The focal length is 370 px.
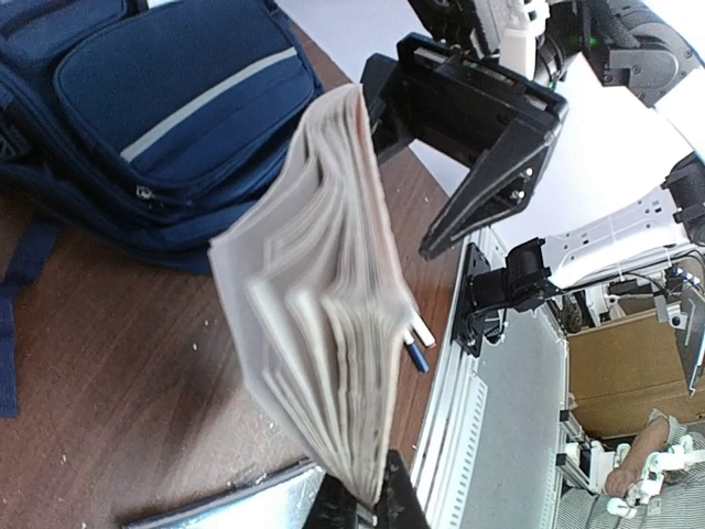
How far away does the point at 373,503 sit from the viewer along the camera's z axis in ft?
0.23

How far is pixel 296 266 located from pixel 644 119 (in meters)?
0.66

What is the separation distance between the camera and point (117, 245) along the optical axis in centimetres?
20.5

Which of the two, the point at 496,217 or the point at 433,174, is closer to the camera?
the point at 496,217

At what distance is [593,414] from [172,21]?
302.0 centimetres

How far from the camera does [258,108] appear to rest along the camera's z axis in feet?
0.93

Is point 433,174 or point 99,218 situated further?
point 433,174

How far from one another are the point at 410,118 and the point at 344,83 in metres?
0.35

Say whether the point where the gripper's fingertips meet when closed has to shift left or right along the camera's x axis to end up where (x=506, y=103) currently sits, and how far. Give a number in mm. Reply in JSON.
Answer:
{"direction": "right", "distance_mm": 67}

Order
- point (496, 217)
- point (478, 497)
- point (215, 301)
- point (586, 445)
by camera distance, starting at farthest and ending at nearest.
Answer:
1. point (586, 445)
2. point (478, 497)
3. point (215, 301)
4. point (496, 217)

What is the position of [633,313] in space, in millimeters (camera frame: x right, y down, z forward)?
(2181, 297, 2415)

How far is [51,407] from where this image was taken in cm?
17.2

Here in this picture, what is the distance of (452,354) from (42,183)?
1.616ft

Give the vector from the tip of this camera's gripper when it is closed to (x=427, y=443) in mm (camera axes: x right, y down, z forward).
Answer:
(79, 149, 320)

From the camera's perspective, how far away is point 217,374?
10.52 inches

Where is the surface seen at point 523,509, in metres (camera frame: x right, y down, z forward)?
(0.297, 0.427, 0.543)

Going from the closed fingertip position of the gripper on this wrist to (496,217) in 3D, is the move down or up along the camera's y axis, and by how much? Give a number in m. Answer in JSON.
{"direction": "up", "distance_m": 0.083}

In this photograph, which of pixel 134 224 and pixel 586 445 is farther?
pixel 586 445

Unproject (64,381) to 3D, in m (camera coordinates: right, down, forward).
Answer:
(-0.196, 0.069, 0.184)

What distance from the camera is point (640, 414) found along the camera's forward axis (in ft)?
6.47

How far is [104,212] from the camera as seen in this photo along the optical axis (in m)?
0.20

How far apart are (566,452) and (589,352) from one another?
86.79 inches

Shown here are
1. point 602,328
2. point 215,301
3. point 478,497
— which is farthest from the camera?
point 602,328

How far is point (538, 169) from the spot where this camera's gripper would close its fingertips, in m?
0.15

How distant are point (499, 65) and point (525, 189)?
6.6cm

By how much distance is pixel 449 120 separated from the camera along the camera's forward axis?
193 millimetres

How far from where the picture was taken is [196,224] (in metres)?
0.23
